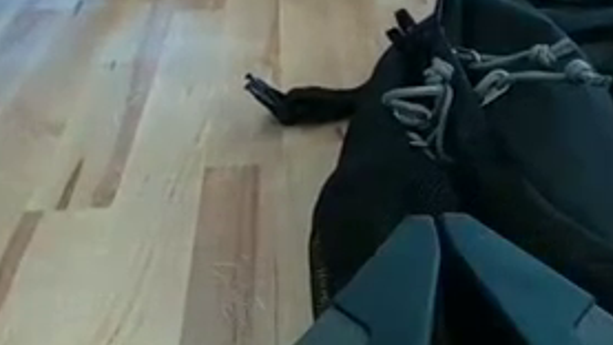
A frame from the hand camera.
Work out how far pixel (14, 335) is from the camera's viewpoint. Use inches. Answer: Depth: 11.4 inches.
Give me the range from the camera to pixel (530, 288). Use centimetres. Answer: Its depth is about 7.6 centimetres.
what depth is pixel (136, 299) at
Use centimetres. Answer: Roughly 30.2 centimetres from the viewpoint.
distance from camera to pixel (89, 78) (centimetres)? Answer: Around 47.6 centimetres.
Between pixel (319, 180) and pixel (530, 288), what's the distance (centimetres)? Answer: approx 29.4 centimetres
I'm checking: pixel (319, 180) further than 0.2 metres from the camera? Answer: yes
